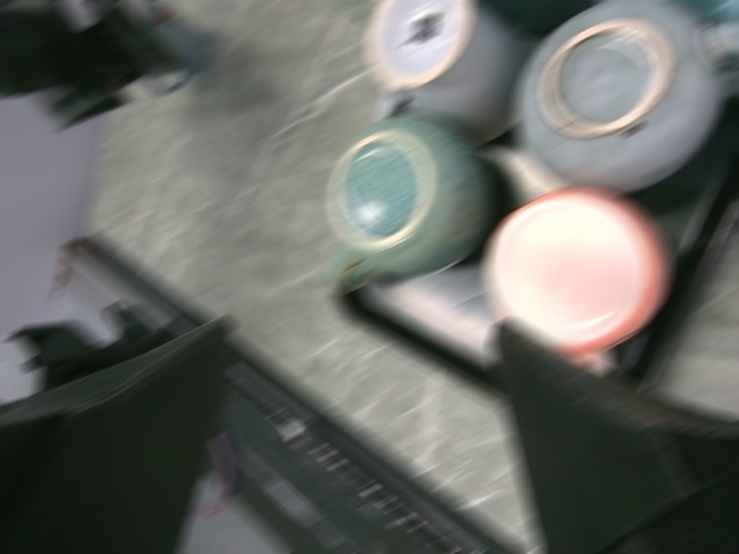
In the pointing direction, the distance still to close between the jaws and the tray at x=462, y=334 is 10 cm.
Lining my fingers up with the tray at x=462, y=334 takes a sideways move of 7 cm to the right.
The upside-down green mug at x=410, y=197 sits 14 cm from the gripper's fingertips.
